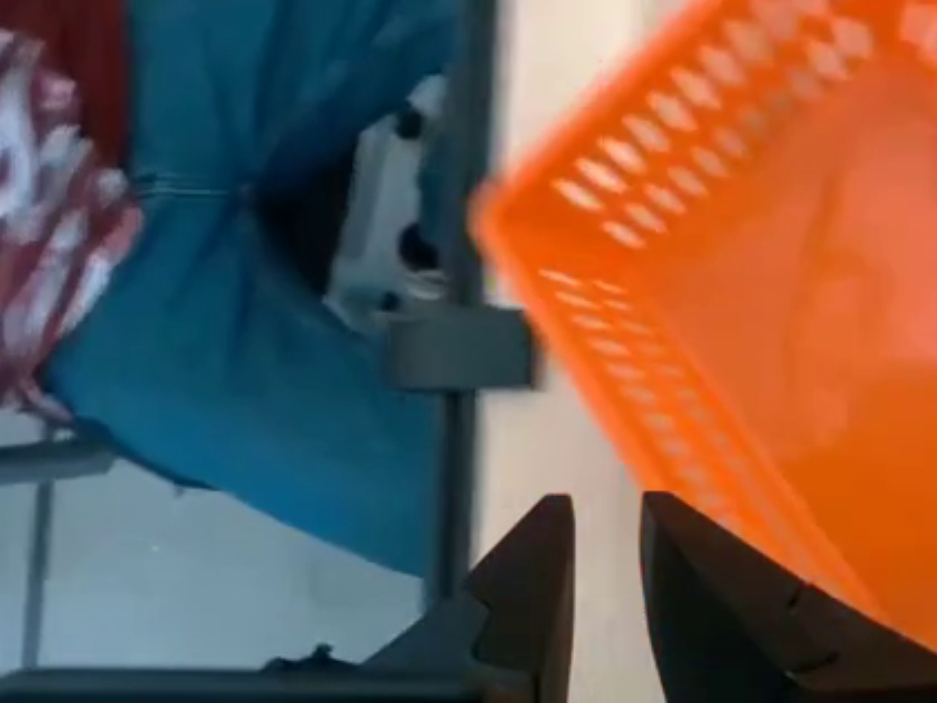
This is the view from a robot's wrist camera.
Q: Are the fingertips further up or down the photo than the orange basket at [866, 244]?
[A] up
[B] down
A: B
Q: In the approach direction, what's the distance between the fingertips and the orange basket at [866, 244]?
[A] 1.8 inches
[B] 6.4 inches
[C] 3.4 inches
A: C
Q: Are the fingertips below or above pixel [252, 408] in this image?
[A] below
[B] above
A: A
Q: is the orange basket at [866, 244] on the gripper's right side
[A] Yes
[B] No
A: A
